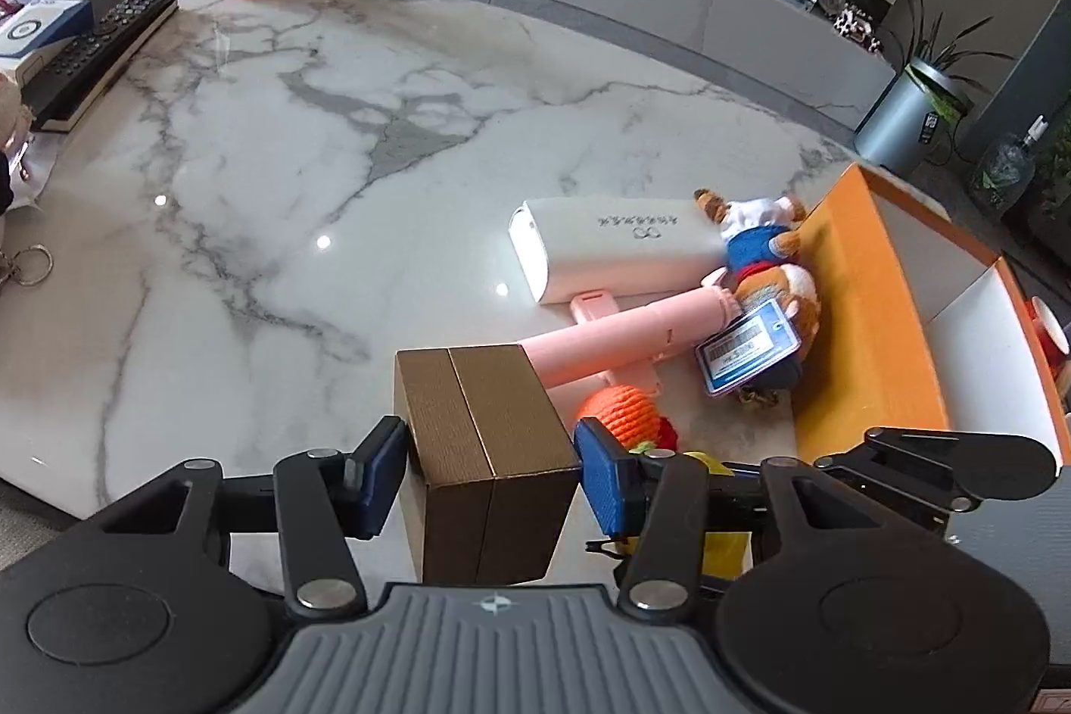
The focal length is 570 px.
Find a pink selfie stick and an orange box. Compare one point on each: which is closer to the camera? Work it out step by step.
Pink selfie stick: pixel (654, 330), depth ≈ 29.4 cm
Orange box: pixel (923, 340), depth ≈ 23.9 cm
Compare the depths: 23.9 < 29.4
Closer to the camera: orange box
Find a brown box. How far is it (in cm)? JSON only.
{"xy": [494, 470], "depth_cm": 12.3}
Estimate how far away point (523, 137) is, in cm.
42.9
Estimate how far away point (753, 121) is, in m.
0.574
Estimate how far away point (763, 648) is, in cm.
4.5
